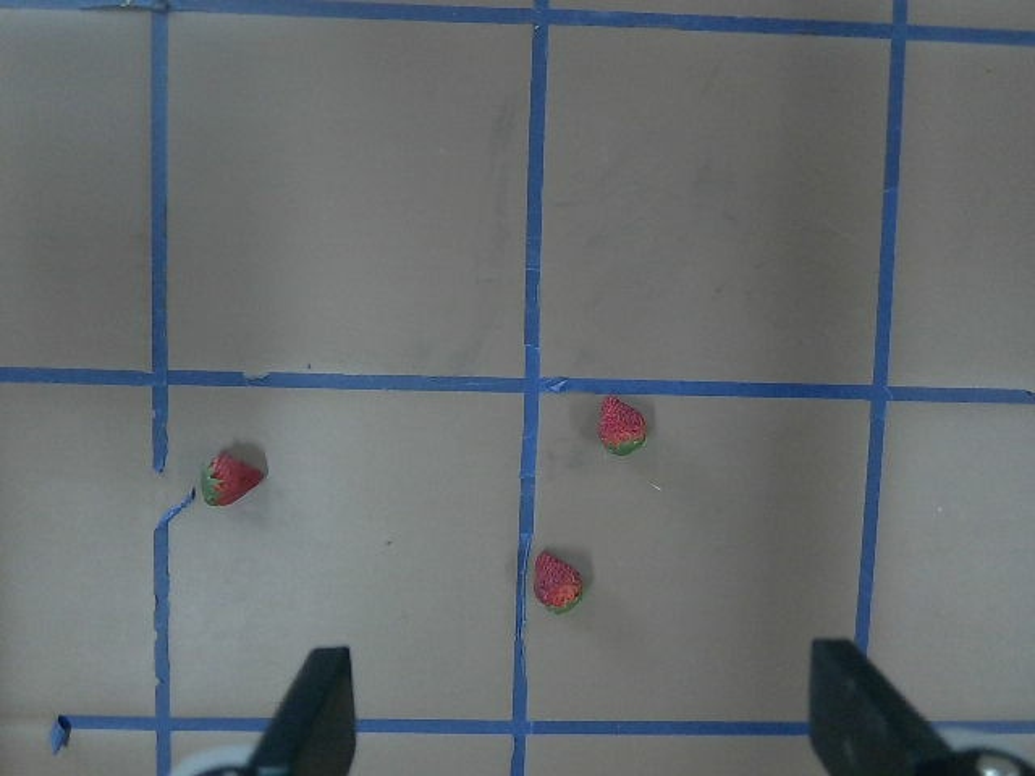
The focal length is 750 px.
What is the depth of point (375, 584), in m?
0.508
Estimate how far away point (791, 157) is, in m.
0.493
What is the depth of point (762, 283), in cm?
50.0
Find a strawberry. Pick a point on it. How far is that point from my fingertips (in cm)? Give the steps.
Where the fingertips would meet: pixel (577, 660), depth ≈ 16.0 cm
Strawberry: pixel (623, 424), depth ≈ 48.1 cm
Forward = object depth - fingertip depth = 48.1 - 16.0 = 32.1 cm
Right of the fingertips ≈ 5.4 cm
Down from the fingertips ≈ -3.6 cm
Total distance = √(forward² + right² + down²) = √(32.1² + 5.4² + (-3.6)²) = 32.7 cm
